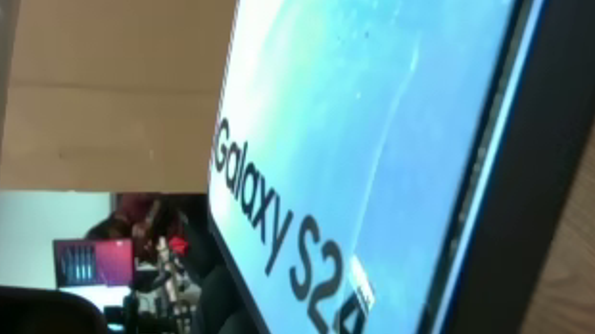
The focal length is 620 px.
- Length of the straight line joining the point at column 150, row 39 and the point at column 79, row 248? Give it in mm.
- They're about 3001 mm apart.
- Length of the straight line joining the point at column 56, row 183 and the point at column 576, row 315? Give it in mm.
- They're about 679 mm apart.
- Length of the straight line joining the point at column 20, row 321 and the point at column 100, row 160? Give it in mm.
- They're about 573 mm apart.
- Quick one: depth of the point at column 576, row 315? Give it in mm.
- 402 mm from the camera.
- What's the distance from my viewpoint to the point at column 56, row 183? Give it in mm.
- 843 mm, roughly.
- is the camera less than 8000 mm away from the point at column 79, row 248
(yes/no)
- yes
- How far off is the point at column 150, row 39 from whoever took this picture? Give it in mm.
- Roughly 803 mm from the viewpoint.
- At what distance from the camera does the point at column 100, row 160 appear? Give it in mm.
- It's 845 mm away.
